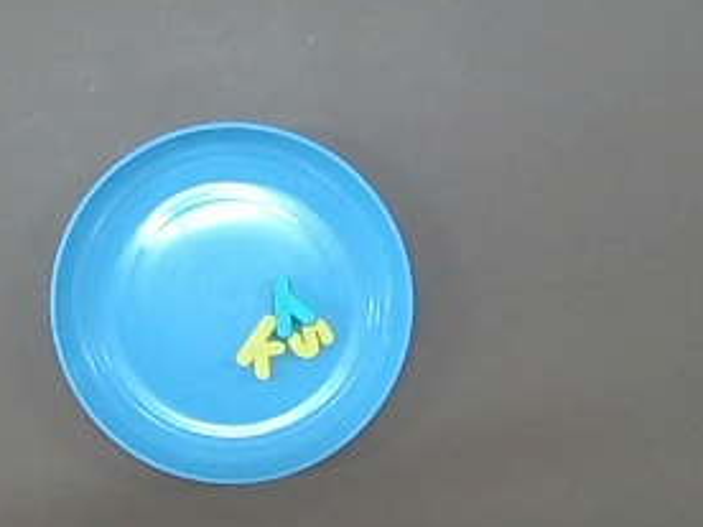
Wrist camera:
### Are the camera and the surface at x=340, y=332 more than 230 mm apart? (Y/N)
Y

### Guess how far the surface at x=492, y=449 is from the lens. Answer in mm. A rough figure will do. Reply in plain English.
577 mm or so.

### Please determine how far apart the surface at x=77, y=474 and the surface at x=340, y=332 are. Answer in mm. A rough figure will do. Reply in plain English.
I'd say 171 mm.

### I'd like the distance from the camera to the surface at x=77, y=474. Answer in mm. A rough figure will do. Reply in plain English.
548 mm.

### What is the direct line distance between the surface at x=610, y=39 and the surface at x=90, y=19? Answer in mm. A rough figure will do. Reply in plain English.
I get 293 mm.

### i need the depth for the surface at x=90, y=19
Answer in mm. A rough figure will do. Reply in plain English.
Roughly 547 mm.

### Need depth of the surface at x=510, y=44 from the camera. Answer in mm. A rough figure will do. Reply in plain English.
About 577 mm.

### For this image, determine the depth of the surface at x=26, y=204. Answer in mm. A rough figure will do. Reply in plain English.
Close to 543 mm.

